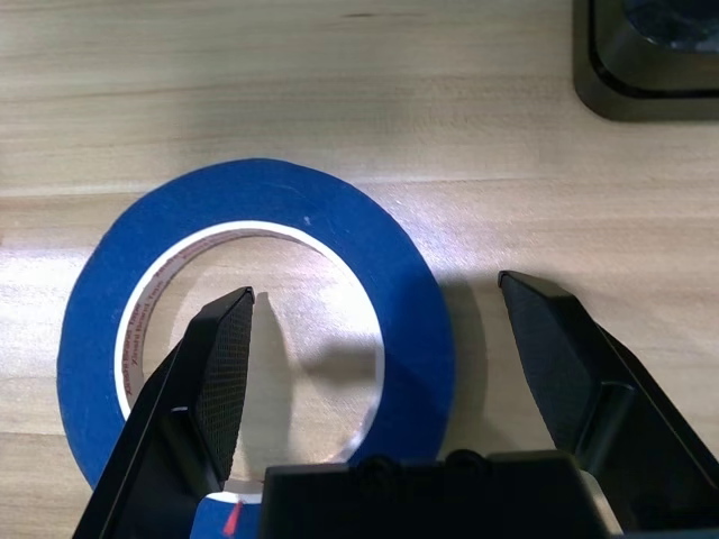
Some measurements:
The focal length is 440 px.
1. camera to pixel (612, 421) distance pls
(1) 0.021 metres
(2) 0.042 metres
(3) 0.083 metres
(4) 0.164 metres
3
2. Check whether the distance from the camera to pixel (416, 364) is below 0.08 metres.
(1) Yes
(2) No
2
